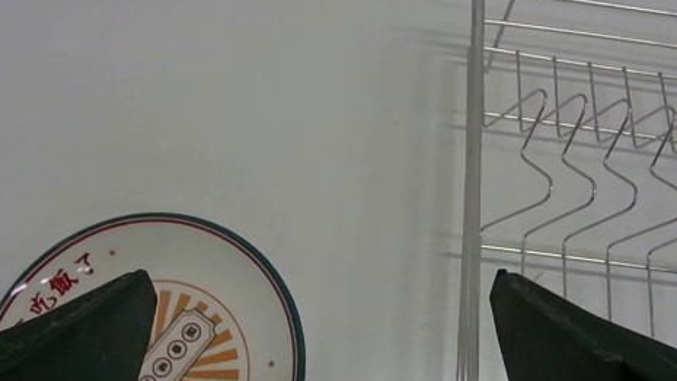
Question: State the lateral offset of the dish rack seen at (632, 183) with respect to the gripper tips.
A) 23 centimeters to the right B) 23 centimeters to the left
Answer: A

Question: How far would the fingers have to move in a straight line to touch the orange-red plate seen at (203, 358)?
A) 25 centimeters B) 48 centimeters C) 93 centimeters D) 178 centimeters
Answer: A

Question: how far forward must the claw go to be level with the dish rack seen at (632, 183)
A) 22 centimeters B) 45 centimeters C) 31 centimeters
Answer: A

